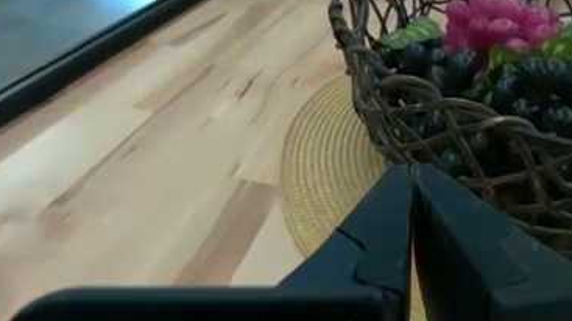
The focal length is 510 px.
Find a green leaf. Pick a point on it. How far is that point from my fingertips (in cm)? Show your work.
Where the fingertips would meet: pixel (408, 188), depth ≈ 11.0 cm
Green leaf: pixel (421, 31), depth ≈ 35.4 cm
Ahead = object depth - fingertip depth = 35.4 - 11.0 = 24.4 cm
Right of the fingertips ≈ 3.2 cm
Down from the fingertips ≈ -6.7 cm
Straight-line distance = √(ahead² + right² + down²) = √(24.4² + 3.2² + (-6.7)²) = 25.5 cm
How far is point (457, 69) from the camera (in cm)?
31.8
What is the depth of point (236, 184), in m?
0.331
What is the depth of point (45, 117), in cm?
38.9
